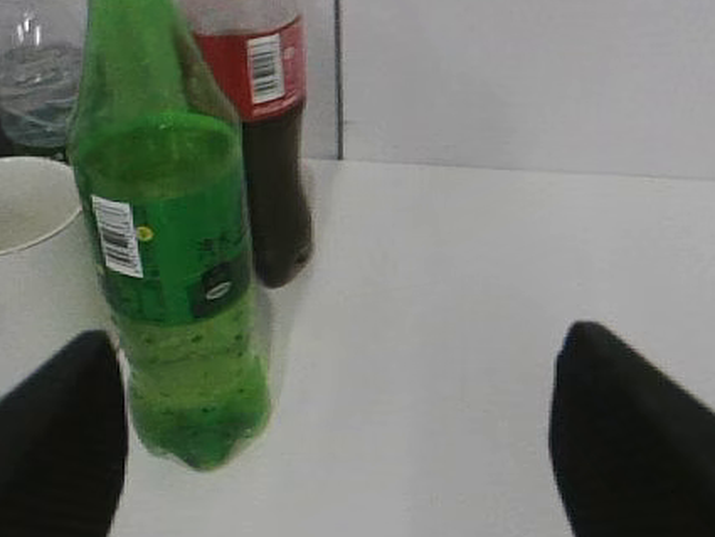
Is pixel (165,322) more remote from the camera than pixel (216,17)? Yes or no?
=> No
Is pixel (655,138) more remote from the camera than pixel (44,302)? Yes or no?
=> Yes
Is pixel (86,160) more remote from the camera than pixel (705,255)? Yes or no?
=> No
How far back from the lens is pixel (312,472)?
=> About 34.9 centimeters
